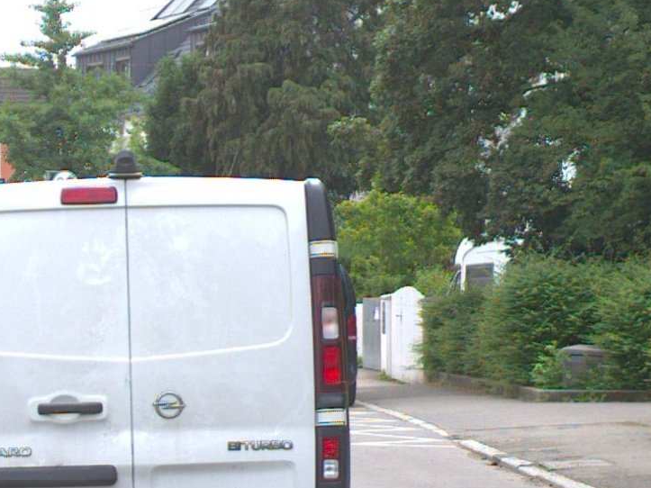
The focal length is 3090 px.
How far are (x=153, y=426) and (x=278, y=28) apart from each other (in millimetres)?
62090

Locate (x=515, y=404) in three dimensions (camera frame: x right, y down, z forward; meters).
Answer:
(2.30, 1.94, 37.39)

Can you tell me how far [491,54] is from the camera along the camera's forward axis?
152ft

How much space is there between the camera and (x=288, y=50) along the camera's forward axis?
73.6 m

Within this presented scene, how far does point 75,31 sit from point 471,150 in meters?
28.9

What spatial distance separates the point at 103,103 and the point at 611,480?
154 ft

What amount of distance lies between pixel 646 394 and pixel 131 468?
26.0 m

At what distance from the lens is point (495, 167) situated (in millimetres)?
42533

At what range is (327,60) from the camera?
74032mm

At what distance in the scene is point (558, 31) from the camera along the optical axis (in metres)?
42.5

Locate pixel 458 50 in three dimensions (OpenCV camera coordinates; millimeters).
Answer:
(1900, -2738, 44186)

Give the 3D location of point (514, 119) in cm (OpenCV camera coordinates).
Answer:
(266, -174, 4358)

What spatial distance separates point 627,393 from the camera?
3791 centimetres

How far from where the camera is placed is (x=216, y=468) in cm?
1234

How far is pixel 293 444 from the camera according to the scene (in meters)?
12.4

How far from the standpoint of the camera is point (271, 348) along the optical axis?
12.4 metres
